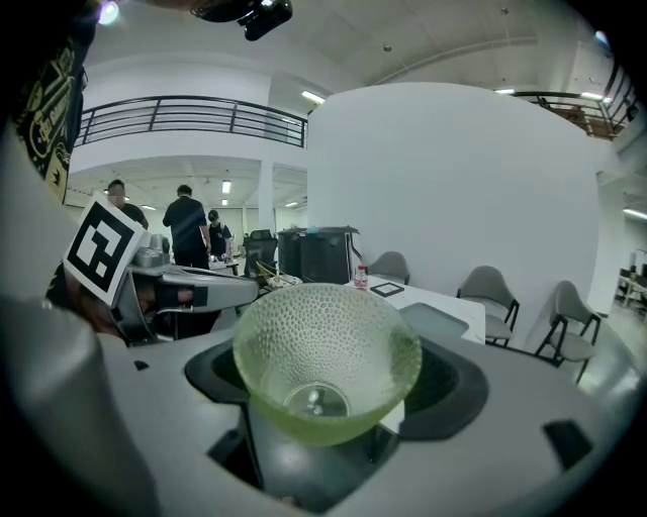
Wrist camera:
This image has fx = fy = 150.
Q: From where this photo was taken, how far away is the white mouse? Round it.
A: not found
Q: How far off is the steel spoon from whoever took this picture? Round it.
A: not found
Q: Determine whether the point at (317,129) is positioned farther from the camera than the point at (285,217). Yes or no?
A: no
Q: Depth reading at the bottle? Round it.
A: roughly 0.7 m
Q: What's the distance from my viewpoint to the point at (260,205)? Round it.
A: roughly 2.5 m
